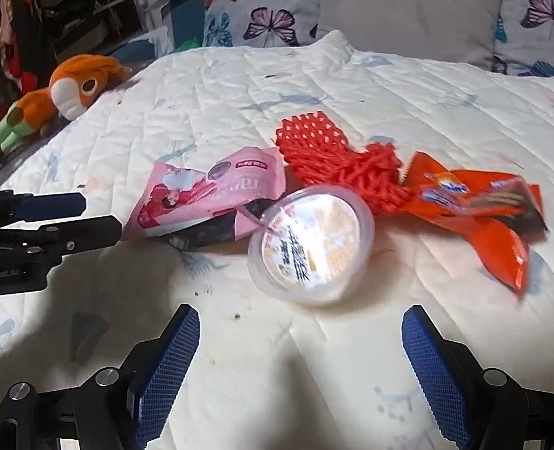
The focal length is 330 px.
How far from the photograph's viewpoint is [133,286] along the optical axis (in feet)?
0.696

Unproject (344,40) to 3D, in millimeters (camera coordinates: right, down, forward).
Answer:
(94, -269, 422)

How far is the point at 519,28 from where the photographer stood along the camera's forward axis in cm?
62.3

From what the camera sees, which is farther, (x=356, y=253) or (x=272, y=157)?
(x=272, y=157)

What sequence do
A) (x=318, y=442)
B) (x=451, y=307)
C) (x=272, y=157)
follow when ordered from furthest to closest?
(x=272, y=157) → (x=451, y=307) → (x=318, y=442)

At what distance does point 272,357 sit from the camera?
163mm

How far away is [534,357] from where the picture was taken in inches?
4.92

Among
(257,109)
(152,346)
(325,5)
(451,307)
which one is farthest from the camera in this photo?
(325,5)

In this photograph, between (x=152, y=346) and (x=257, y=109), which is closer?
(x=152, y=346)

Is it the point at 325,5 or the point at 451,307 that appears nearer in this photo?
the point at 451,307

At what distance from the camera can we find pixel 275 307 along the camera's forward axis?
0.182 meters

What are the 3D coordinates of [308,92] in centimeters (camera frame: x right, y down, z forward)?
(3.4, -14.7, 34.6)

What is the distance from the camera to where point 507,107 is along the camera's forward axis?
27.7 centimetres

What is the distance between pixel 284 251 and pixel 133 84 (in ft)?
1.614

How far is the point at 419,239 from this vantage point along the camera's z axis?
0.634 ft

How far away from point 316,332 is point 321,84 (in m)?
0.291

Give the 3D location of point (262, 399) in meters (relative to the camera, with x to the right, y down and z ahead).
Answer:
(-0.008, 0.086, 0.148)

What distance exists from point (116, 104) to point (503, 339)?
1.823 ft

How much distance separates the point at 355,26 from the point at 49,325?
3.460ft

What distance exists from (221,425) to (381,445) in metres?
0.078

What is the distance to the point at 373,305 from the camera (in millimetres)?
171

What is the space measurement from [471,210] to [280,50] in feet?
1.364

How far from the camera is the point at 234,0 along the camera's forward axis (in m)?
1.005
